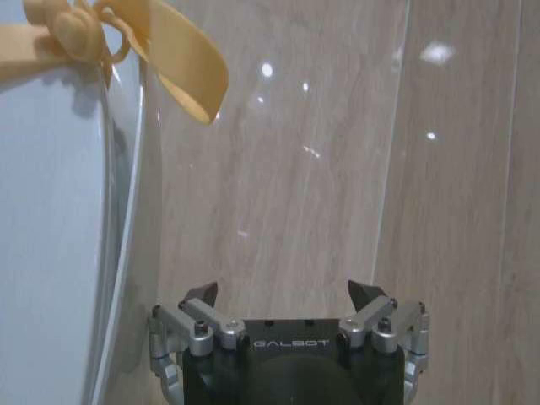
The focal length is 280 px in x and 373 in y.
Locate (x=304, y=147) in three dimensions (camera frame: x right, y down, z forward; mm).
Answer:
(60, -88, 545)

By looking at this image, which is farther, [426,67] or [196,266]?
[426,67]

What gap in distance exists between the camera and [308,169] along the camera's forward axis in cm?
54.2

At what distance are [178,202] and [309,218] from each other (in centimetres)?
24.7

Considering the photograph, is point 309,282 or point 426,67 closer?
point 309,282

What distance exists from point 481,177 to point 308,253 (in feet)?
0.990

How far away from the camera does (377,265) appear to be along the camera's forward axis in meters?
0.534

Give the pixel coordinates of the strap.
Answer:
[169,51]

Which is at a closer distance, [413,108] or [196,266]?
[196,266]

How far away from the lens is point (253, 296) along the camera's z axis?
50.8 cm

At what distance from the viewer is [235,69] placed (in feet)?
1.763

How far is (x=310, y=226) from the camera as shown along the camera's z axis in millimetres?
532

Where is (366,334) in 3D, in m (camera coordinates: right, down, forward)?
(0.047, 0.049, 0.139)

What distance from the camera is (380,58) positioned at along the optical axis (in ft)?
1.919

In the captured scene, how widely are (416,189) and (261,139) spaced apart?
0.305m

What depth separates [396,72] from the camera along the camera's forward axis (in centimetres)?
58.5

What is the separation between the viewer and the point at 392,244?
52.7 centimetres

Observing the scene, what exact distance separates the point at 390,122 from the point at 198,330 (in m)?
0.549
